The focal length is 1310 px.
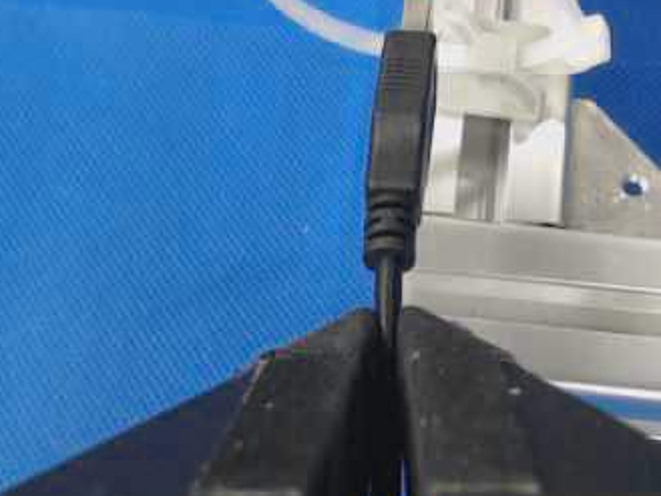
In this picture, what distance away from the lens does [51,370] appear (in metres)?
0.234

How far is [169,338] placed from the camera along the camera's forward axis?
23.5cm

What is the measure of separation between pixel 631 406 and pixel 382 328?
2.70 inches

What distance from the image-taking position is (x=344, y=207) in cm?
24.7

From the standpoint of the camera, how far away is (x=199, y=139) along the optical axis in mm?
256

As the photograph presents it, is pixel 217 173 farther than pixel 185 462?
Yes

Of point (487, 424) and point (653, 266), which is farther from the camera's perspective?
point (653, 266)

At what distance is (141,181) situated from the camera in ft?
0.826

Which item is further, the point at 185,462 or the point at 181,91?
the point at 181,91

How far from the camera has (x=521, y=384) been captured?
11.2cm

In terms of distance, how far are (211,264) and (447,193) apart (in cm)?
5.0

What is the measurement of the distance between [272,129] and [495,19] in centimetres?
4.9

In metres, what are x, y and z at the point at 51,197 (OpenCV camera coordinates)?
(-0.053, -0.009, 0.250)

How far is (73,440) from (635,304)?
98 mm

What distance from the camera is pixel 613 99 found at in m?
0.256

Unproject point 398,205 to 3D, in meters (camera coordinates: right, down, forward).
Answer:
(0.008, -0.005, 0.160)

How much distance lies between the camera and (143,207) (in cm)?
24.9

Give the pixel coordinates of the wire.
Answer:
(398, 137)
